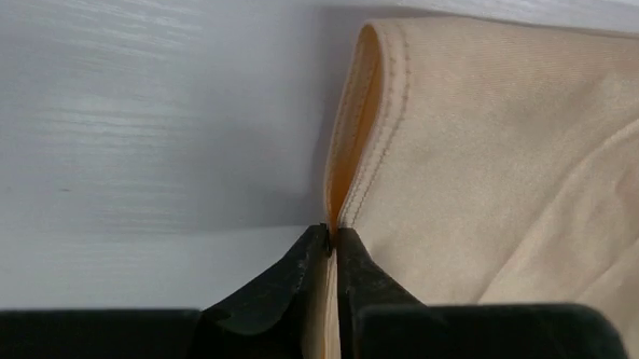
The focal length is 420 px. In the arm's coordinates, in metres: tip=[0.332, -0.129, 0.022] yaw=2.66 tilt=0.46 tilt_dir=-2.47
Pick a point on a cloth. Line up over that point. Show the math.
Cloth: pixel (509, 161)
Going straight down, the gripper lands at: (331, 234)
Gap right in the picture ~ 0.069 m
Gap up in the picture ~ 0.019 m
Picture right, in the arm's axes = (cos(yaw), sin(yaw)) = (cos(2.66), sin(2.66)) = (-0.886, 0.463)
Picture up, in the arm's axes = (-sin(yaw), cos(yaw)) = (-0.463, -0.886)
Move = gap right * picture right + gap up * picture up = 0.069 * (-0.886, 0.463) + 0.019 * (-0.463, -0.886) = (-0.070, 0.015) m
New position = tip + move = (0.332, -0.129) + (-0.070, 0.015) = (0.262, -0.114) m
Length of the move = sqrt((-0.070)**2 + 0.015**2) = 0.072 m
Lined up before moving (within 0.02 m)? 0.072 >= 0.02, so no
